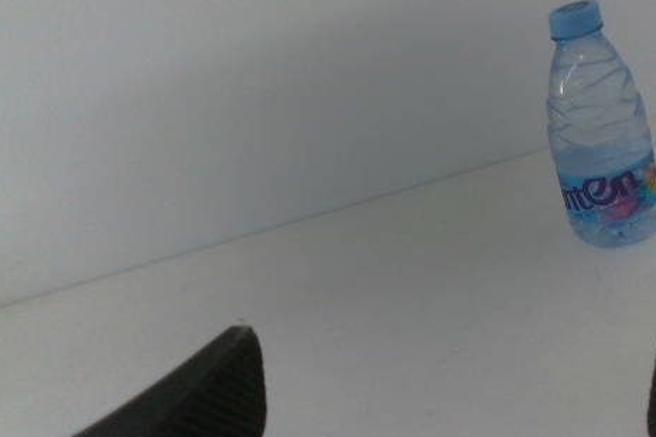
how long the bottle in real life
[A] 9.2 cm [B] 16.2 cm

B

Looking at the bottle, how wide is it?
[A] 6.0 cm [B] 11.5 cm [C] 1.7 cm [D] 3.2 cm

A

